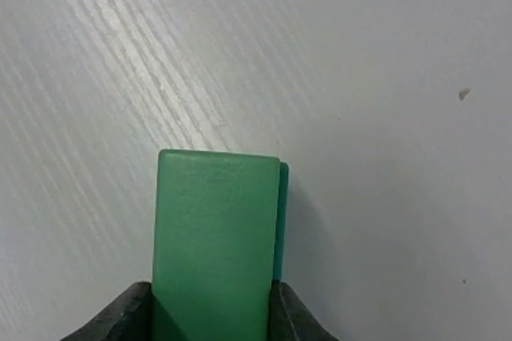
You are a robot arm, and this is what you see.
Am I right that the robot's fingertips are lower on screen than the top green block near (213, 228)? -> Yes.
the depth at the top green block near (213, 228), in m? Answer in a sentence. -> The top green block near (213, 228) sits about 0.135 m away.
